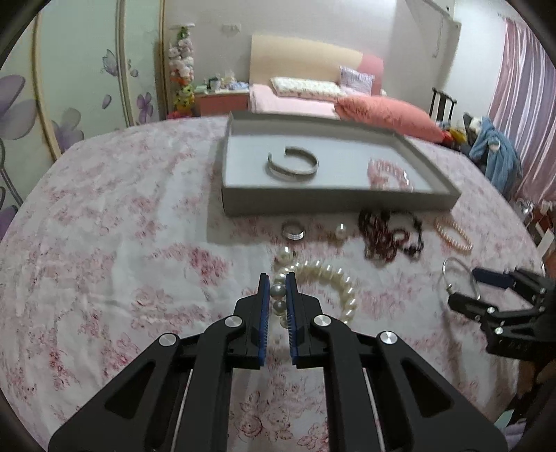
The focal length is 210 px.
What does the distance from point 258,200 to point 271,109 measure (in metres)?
1.35

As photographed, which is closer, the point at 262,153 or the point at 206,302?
the point at 206,302

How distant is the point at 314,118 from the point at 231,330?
1.145 feet

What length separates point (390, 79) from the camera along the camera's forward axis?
6.051 feet

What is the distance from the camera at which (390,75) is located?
1.81 metres

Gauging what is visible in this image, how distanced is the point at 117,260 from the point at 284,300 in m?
0.15

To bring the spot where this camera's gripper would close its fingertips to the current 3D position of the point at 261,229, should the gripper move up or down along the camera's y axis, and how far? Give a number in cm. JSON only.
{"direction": "up", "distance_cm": 3.2}

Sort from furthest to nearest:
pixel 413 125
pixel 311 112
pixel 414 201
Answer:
1. pixel 311 112
2. pixel 413 125
3. pixel 414 201

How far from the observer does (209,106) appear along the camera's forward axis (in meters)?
1.62

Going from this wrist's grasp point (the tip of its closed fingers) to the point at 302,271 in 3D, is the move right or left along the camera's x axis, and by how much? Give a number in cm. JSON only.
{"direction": "right", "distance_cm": 2.0}

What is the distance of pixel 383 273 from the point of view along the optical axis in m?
0.17

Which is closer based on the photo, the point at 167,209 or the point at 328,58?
the point at 167,209

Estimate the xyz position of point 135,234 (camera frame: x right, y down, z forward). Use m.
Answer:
(-0.132, 0.008, 0.168)

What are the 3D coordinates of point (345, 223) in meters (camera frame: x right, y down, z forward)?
(0.067, -0.002, 0.203)

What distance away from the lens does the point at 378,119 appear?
3.390 ft

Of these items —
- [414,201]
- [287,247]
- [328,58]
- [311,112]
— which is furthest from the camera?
[328,58]

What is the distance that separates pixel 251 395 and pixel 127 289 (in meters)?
0.12

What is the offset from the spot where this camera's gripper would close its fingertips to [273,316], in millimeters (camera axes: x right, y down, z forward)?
(-2, 26, 6)

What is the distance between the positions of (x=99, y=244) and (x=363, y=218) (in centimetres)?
26.3

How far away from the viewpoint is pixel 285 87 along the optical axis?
151.3cm

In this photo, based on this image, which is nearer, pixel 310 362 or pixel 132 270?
pixel 310 362

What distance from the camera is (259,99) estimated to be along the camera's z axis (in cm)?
142.9

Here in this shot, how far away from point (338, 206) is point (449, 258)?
149 millimetres

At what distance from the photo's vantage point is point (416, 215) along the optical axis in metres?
0.23

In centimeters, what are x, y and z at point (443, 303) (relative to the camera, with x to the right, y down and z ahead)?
(15.7, 7.3, 14.7)

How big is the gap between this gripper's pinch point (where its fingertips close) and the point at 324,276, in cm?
4.8

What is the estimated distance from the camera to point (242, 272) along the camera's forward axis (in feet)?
0.52
